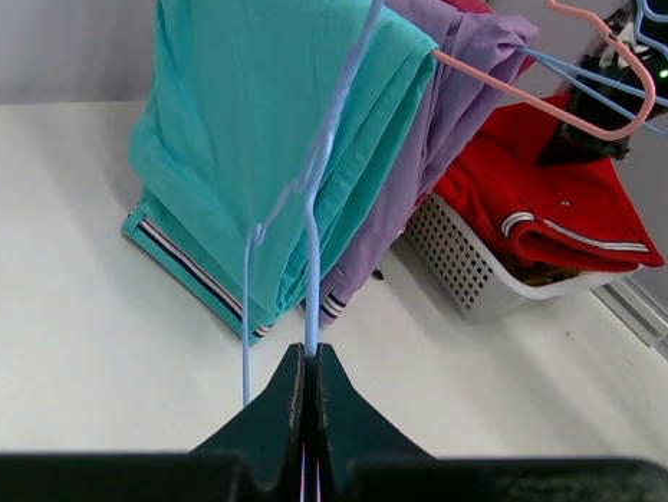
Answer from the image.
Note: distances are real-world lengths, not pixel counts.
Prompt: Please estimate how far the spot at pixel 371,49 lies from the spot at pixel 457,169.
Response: Estimated: 0.271 meters.

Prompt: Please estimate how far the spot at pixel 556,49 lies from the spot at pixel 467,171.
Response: Estimated: 0.414 meters.

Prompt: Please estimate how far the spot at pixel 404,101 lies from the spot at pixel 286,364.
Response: Estimated: 0.271 meters.

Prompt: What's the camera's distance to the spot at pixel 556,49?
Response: Somewhere near 0.893 meters.

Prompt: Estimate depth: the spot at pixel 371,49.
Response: About 0.356 meters.

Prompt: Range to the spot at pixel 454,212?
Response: That's 0.591 meters.

